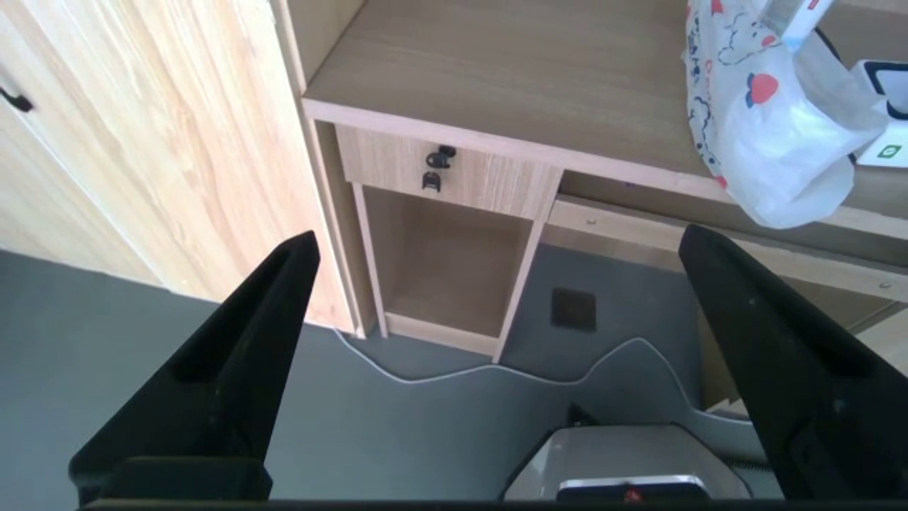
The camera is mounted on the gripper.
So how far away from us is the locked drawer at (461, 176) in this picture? 58.8 centimetres.
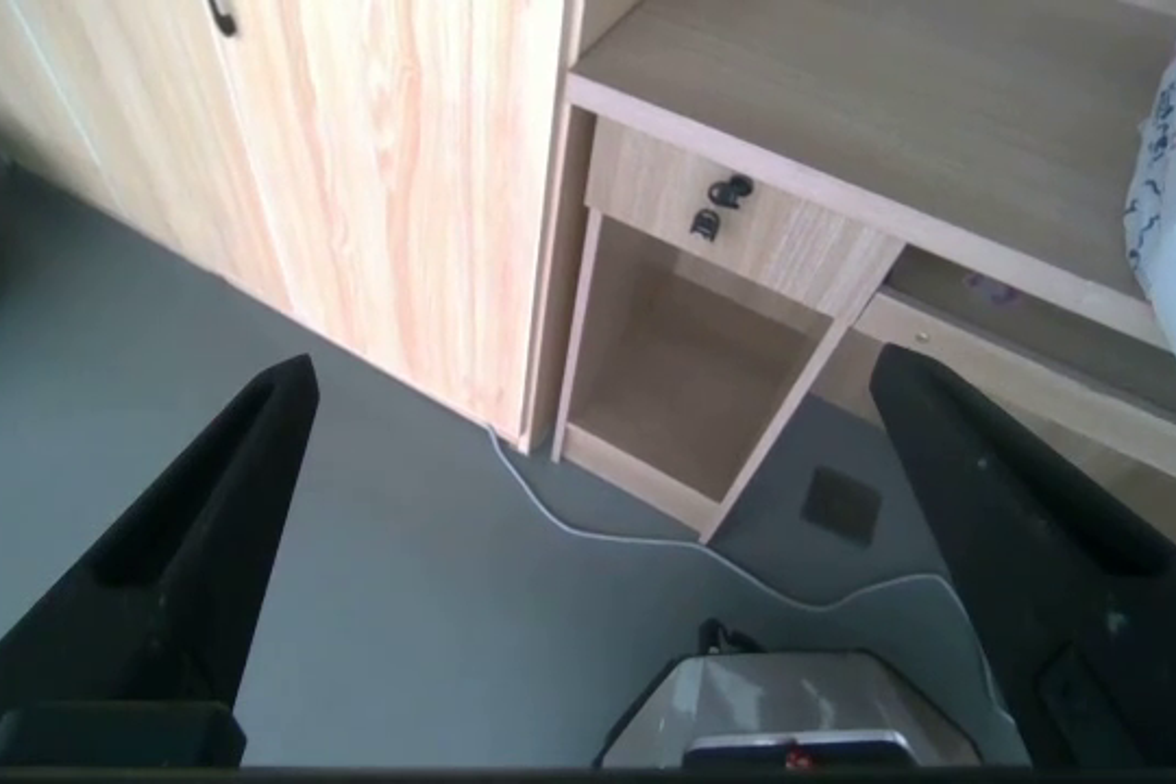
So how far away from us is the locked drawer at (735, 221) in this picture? 63.6 centimetres.
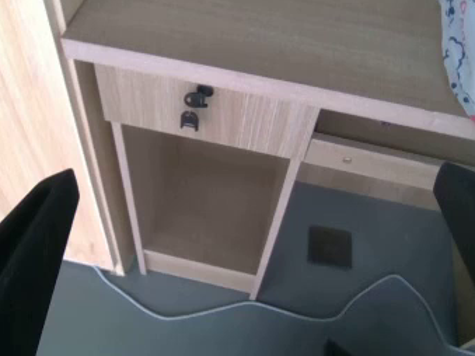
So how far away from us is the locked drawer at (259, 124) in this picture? 58.9 centimetres.
